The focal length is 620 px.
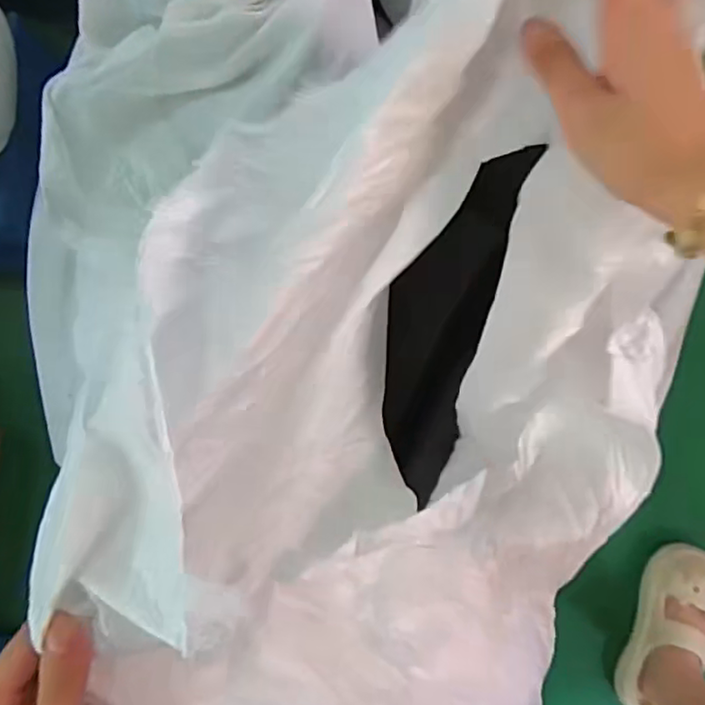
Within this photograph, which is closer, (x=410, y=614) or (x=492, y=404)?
(x=410, y=614)

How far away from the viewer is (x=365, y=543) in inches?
19.25

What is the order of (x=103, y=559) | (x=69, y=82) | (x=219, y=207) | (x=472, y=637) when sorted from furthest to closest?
(x=69, y=82)
(x=472, y=637)
(x=219, y=207)
(x=103, y=559)

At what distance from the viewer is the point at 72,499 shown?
23.4 centimetres

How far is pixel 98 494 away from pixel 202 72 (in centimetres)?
47.5

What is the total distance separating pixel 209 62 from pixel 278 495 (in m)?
0.412

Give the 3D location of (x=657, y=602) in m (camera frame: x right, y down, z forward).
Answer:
(0.445, 0.366, 0.942)

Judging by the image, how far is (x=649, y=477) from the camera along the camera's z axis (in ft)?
1.759

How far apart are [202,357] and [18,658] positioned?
0.487ft

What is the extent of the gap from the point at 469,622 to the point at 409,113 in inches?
14.79

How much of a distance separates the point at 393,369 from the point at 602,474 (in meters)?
0.265

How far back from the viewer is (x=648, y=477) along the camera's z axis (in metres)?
0.537

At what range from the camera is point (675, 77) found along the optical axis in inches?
10.00

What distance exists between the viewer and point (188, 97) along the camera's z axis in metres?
0.656

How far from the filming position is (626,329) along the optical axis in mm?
521

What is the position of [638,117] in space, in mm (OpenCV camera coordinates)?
(118, -97, 260)

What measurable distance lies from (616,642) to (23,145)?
1.156 metres

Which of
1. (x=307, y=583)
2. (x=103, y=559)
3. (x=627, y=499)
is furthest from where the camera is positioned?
(x=627, y=499)

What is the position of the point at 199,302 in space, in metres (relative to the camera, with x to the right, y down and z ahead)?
(-0.073, -0.024, 0.287)

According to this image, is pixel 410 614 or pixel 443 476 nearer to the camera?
pixel 410 614

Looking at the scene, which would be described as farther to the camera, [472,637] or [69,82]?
[69,82]

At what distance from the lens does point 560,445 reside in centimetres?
54.4

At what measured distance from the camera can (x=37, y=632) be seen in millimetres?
248
